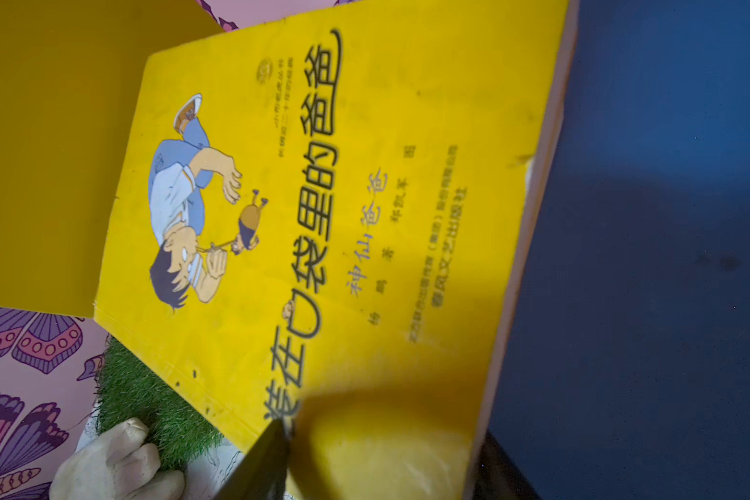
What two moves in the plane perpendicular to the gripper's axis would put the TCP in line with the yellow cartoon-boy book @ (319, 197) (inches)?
0.6 inches to the left / 2.2 inches up
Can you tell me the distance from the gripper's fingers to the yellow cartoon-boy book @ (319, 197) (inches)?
~2.7 inches
